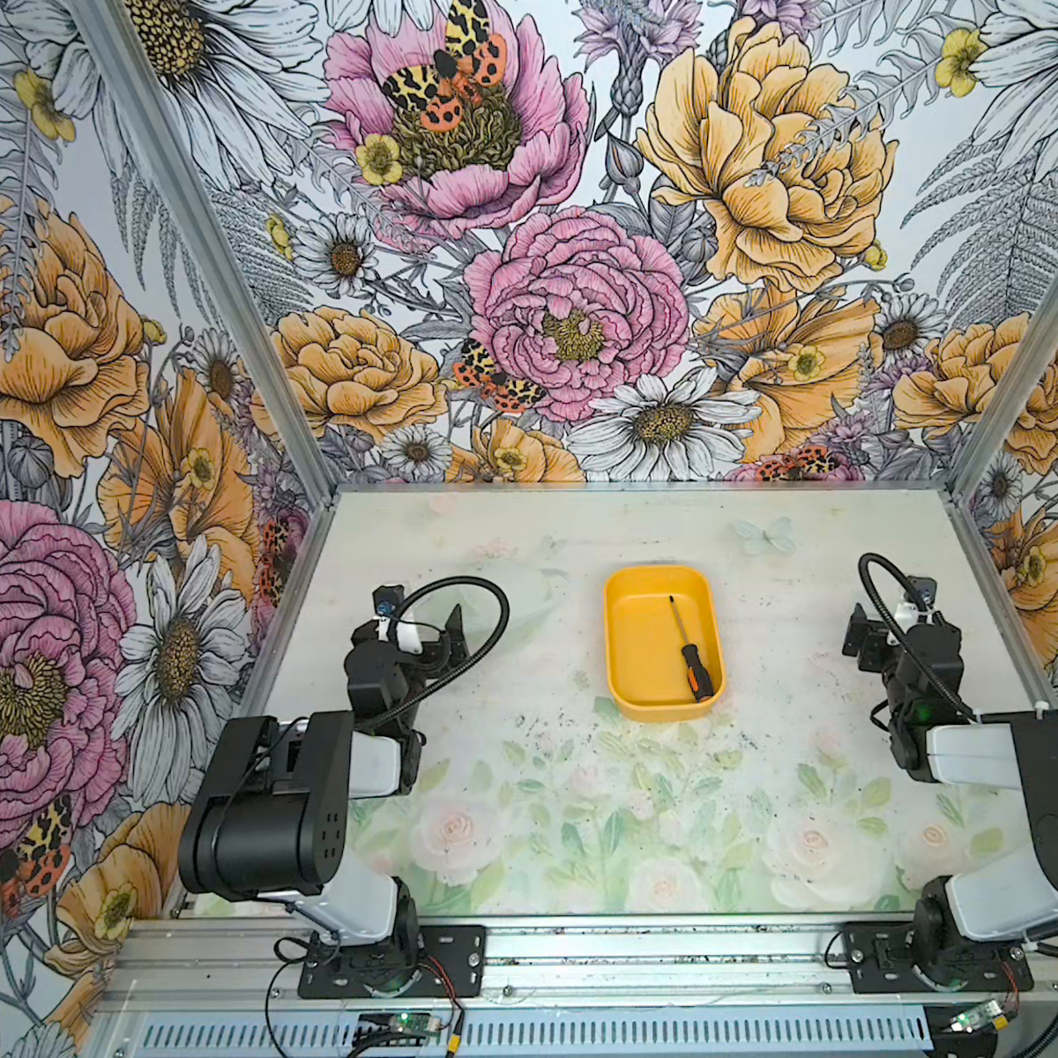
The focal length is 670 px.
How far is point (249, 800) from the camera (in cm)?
47.4
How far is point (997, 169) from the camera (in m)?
0.867
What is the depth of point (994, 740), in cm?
59.5
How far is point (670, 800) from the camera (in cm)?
87.3
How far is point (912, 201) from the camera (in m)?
0.897
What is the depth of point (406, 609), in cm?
79.0
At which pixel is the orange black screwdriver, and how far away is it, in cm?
(702, 689), 94.9 cm
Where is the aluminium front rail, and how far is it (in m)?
(526, 962), 0.766 m
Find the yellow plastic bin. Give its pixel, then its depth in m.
(646, 672), 0.984 m
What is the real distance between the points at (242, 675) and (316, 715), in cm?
60.5
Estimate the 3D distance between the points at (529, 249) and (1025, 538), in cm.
90.3
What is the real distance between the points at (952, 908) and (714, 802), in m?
0.298
